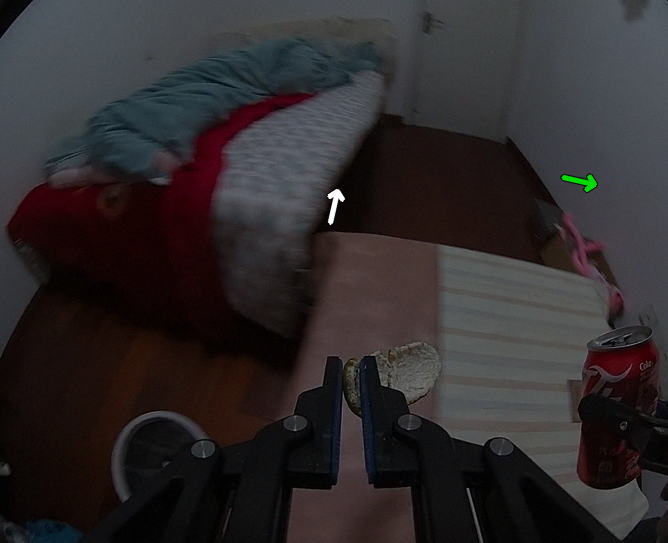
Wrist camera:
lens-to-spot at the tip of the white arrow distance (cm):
152.8
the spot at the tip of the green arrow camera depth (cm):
99.8
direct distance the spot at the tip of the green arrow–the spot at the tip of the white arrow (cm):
136.4
